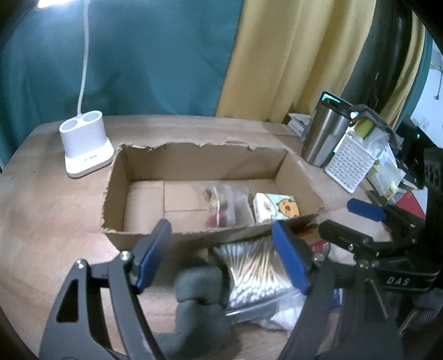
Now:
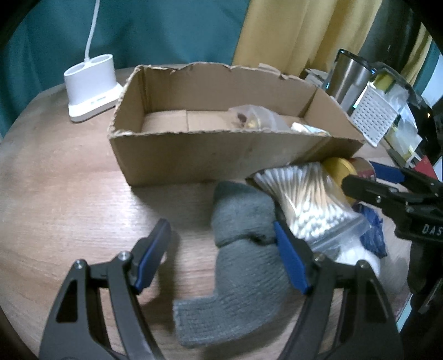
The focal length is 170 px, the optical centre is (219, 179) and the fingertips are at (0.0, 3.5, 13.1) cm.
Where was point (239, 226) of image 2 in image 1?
[189, 291]
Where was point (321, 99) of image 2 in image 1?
[289, 165]
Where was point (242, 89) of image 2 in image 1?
[212, 162]
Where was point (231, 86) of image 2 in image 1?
[201, 161]
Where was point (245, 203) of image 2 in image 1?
[195, 276]
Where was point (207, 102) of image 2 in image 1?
[181, 174]
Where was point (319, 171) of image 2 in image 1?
[268, 245]
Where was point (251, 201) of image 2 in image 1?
[201, 274]
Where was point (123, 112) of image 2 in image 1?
[110, 198]
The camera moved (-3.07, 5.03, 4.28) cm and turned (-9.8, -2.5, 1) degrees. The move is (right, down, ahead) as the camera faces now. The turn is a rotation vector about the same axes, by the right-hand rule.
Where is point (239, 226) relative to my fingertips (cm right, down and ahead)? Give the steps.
Same point in image 1: (189, 291)
Lens distortion: too large to triangulate
Depth by eye ≈ 10.0 cm
Right of the camera = (x - centre x) · depth / focal length = (239 - 219) · 10.0 / 170 = 1.2 cm
Down from the camera = (y - centre y) · depth / focal length = (226 - 179) · 10.0 / 170 = 2.8 cm
From the fingertips = (right, down, depth) - fingertips = (1.2, 2.8, 10.0) - (0.0, 3.5, 13.1) = (1.2, -0.7, -3.1) cm
Would closing now pinch that exact spot? maybe
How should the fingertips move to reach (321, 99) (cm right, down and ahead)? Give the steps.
Same point in image 1: (289, 165)
Lens distortion: too large to triangulate
Depth by eye ≈ 20.4 cm
Right of the camera ≈ 15.6 cm
Down from the camera ≈ -12.2 cm
From the fingertips = (right, down, depth) - fingertips = (15.6, -12.2, 20.4) - (0.0, 3.5, 13.1) = (15.6, -15.7, 7.3) cm
Would closing now pinch that exact spot? no
